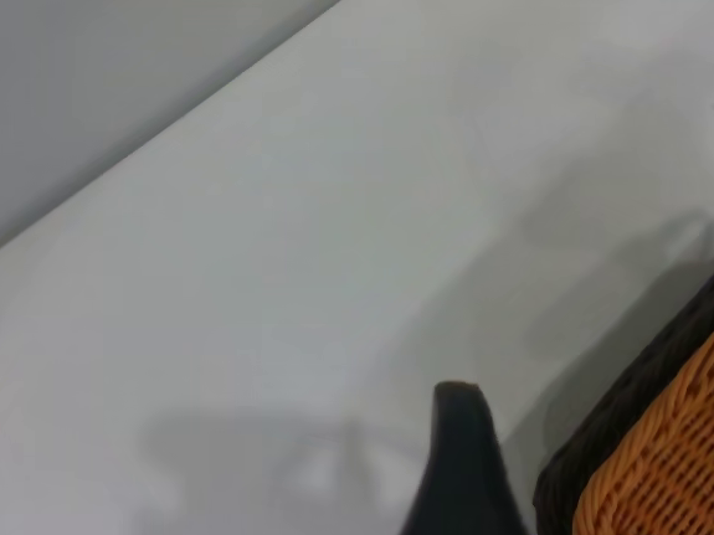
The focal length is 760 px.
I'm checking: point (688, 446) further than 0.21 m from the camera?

Yep

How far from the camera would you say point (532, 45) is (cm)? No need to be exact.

54

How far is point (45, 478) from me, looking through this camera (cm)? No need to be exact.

45

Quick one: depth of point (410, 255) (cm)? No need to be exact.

49

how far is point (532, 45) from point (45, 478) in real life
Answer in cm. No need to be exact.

42

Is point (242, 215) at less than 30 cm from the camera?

Nope

